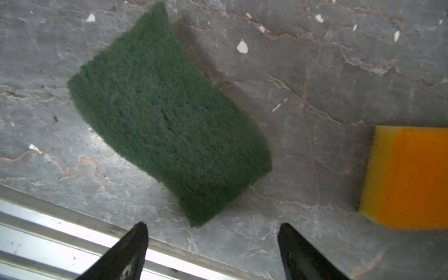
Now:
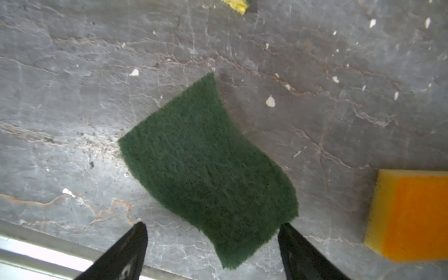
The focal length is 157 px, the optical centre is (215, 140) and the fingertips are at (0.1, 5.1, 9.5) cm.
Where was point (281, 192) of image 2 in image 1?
[250, 142]
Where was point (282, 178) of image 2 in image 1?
[250, 125]
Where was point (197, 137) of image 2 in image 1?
[149, 77]
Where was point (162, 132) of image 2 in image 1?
[112, 72]
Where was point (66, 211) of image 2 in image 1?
[34, 168]
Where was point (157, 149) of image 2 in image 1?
[108, 91]
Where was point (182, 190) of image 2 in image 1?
[137, 138]
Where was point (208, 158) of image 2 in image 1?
[164, 101]
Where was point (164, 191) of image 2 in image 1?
[117, 138]
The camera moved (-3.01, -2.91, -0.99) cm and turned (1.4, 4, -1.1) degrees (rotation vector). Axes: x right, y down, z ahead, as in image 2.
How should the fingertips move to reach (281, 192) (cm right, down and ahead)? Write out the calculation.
Match in image 1: (250, 142)
Lens distortion: small
Corrected for the turn = (250, 142) rotated by (-1.4, -4, 1.1) degrees = (239, 146)
Parallax in y = 146 − 192 = -46 px
Pixels from centre = 146 − 140 = 6 px
Depth = (focal length × move down − pixels from centre × move ahead) / parallax = (157 × (-2.91) − 6 × (-0.99)) / (-46) = (-456.87 − (-5.94)) / (-46) = -450.93 / (-46) = 9.8 cm
Right of the camera ≈ 4.1 cm
Down from the camera ≈ 3.0 cm
From the fingertips = (right, down, depth) − fingertips = (4.1, 3.0, 9.8) − (0.1, 5.1, 9.5) = (4.0, -2.1, 0.3) cm
If I closed now, would that point be between the fingertips? maybe
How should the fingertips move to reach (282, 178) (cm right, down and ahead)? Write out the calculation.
Match in image 1: (250, 125)
Lens distortion: small
Corrected for the turn = (250, 125) rotated by (-1.4, -4, 1.1) degrees = (239, 130)
Parallax in y = 130 − 178 = -48 px
Pixels from centre = 130 − 140 = -10 px
Depth = (focal length × move down − pixels from centre × move ahead) / parallax = (157 × (-2.91) − (-10) × (-0.99)) / (-48) = (-456.87 − 9.9) / (-48) = -466.77 / (-48) = 9.7 cm
Right of the camera ≈ 4.1 cm
Down from the camera ≈ 2.2 cm
From the fingertips = (right, down, depth) − fingertips = (4.1, 2.2, 9.7) − (0.1, 5.1, 9.5) = (4.0, -2.9, 0.2) cm
If I closed now, would that point be between the fingertips? no
